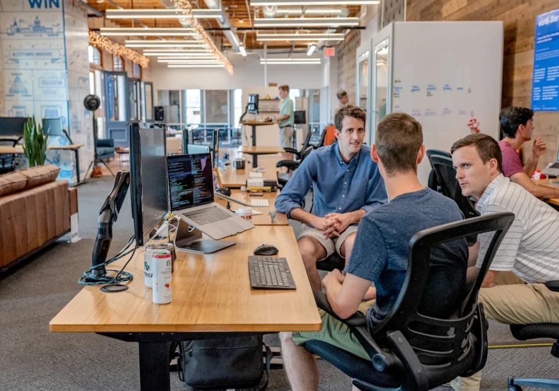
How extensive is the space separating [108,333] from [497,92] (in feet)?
15.8

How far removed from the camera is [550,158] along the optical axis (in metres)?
4.52

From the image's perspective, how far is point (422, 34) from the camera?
5352 millimetres

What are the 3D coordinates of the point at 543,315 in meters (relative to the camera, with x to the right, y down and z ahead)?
(1.02, 0.46, 2.13)

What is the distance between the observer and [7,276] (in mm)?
4395

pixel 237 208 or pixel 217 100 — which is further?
pixel 217 100

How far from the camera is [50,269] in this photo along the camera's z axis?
4.63 m

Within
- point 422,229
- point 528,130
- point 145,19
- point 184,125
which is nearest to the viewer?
point 422,229

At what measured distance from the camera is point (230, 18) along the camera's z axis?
15.0 meters

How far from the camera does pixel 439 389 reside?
258 centimetres

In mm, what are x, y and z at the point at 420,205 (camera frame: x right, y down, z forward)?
(430, 30, 1678)

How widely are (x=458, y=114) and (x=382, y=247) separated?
13.7 ft

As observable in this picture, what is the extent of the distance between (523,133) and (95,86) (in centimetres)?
1339

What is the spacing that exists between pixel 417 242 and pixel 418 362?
373 millimetres

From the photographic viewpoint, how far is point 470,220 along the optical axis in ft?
4.89

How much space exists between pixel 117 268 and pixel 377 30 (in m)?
9.83

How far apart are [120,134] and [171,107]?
5.29 m

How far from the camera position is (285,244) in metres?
2.44

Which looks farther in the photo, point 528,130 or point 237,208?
point 528,130

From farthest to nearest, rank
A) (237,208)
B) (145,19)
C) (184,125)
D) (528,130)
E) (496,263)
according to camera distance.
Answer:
(184,125) > (145,19) > (528,130) > (237,208) > (496,263)

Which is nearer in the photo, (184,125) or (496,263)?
(496,263)

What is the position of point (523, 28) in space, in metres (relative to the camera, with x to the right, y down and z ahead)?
(2.19, -1.50, 4.95)

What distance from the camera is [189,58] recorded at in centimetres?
1606
